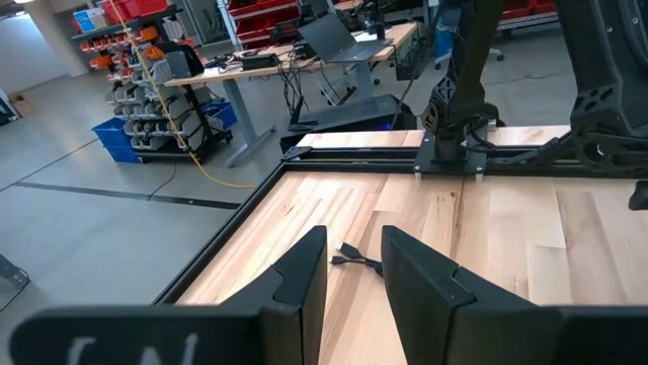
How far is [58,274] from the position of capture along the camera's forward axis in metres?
2.152

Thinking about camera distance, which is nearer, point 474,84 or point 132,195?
point 474,84

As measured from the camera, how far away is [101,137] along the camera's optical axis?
352.7 cm

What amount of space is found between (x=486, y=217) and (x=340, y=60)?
61.50 inches

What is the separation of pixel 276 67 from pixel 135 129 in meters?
1.941

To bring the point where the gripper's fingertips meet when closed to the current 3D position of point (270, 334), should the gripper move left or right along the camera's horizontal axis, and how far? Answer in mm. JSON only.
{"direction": "left", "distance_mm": 17}

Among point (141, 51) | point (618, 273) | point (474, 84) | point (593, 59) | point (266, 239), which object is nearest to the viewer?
point (593, 59)

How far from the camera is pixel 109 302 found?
71.75 inches

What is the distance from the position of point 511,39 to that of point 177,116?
394.7 cm

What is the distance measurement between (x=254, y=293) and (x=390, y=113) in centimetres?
132.5

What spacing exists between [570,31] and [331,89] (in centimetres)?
331.0

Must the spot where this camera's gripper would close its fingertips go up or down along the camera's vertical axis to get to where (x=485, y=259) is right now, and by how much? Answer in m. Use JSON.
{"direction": "down", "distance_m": 0.081}

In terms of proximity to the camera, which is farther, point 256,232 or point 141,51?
point 141,51

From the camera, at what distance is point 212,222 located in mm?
2282

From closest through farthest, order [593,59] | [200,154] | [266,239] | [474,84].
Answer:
1. [593,59]
2. [474,84]
3. [266,239]
4. [200,154]

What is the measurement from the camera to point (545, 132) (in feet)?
2.139

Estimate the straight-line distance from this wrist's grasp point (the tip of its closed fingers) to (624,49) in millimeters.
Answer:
326

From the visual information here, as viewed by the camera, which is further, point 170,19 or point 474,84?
point 170,19

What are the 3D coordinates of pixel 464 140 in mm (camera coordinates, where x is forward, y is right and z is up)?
(594, 250, 82)

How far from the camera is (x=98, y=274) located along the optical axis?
206.0cm

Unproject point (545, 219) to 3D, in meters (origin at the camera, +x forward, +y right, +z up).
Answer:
(0.474, 0.319, -0.050)

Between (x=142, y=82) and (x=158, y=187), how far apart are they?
0.906 meters

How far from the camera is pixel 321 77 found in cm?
382.7

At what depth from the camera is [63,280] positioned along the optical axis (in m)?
2.086

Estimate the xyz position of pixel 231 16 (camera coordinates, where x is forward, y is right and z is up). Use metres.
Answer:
(5.387, -1.579, 2.790)

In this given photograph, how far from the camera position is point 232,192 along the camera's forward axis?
8.485 feet

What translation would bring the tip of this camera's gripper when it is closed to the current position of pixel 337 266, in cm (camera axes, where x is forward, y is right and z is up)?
(38.6, 0.6, -10.3)
